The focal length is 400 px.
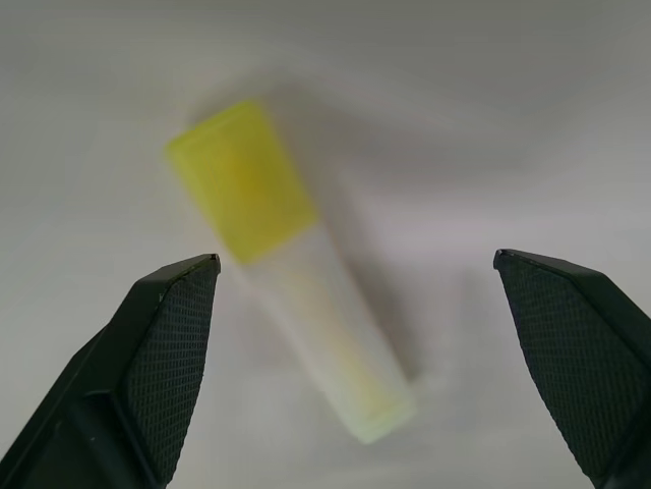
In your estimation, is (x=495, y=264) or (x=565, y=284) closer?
(x=565, y=284)

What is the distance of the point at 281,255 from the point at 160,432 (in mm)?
60

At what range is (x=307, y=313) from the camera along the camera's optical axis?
12.7 centimetres

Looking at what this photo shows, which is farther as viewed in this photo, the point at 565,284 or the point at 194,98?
the point at 194,98

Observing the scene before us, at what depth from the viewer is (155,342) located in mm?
66

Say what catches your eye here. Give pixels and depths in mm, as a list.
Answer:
- highlighter [290,265]: 120 mm

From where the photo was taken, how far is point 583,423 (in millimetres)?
70

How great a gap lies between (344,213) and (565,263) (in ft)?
0.197

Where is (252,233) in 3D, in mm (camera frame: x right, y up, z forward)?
(-19, 3, 111)

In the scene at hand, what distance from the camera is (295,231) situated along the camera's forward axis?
0.115m

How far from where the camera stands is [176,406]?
7.2cm

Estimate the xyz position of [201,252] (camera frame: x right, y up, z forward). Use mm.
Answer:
(-33, -2, 112)

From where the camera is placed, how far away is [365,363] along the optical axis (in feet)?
0.449

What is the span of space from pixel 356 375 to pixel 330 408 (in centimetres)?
1.5

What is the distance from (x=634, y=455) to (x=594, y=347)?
16 millimetres

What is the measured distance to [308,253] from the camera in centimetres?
12.0

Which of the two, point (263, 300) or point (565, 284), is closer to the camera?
point (565, 284)

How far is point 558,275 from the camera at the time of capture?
0.078m
